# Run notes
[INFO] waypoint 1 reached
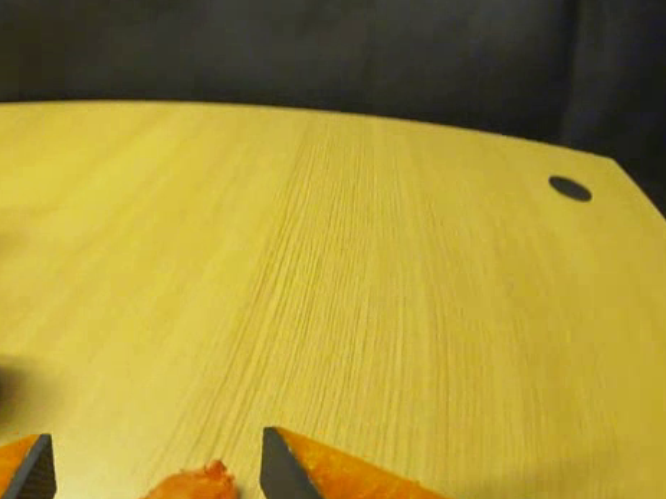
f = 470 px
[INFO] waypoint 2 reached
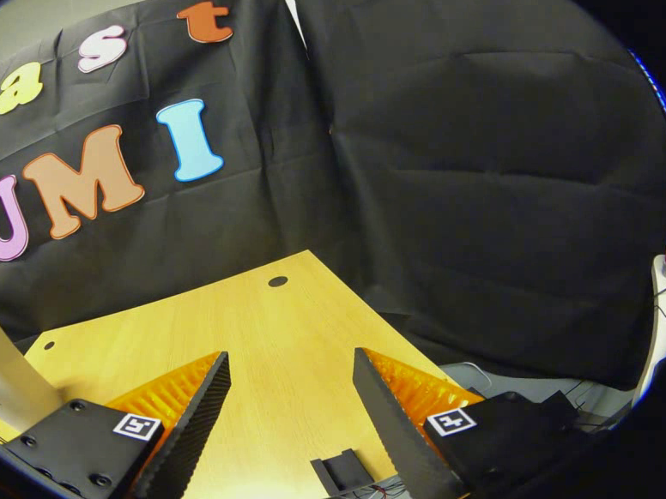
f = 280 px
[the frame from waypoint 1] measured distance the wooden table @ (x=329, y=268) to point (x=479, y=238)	14.3 centimeters
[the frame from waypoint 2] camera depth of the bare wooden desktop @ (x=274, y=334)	51.7 centimeters
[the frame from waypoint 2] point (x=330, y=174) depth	105.7 centimeters
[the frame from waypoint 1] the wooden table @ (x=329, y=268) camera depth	31.9 centimeters
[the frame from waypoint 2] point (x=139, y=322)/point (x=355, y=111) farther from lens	Point (x=355, y=111)
